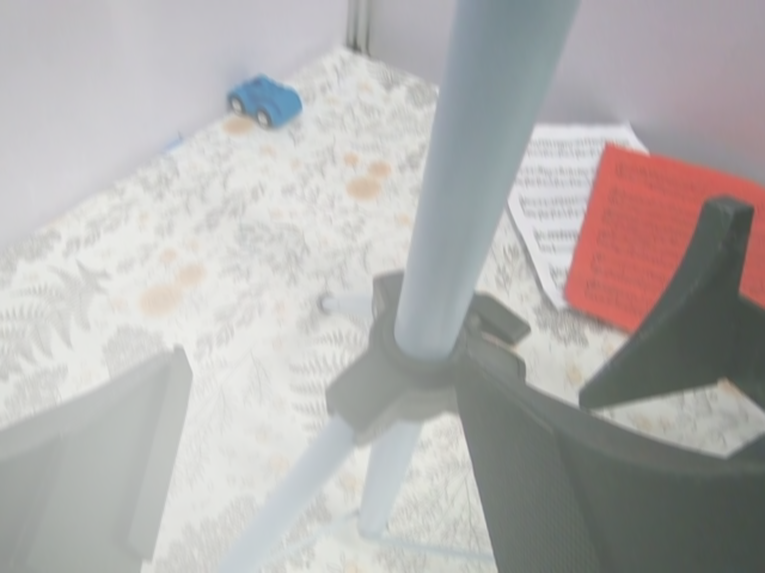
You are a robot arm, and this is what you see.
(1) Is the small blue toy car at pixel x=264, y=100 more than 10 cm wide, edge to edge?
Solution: No
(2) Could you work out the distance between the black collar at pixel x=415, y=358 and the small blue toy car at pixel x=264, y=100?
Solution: 58 cm
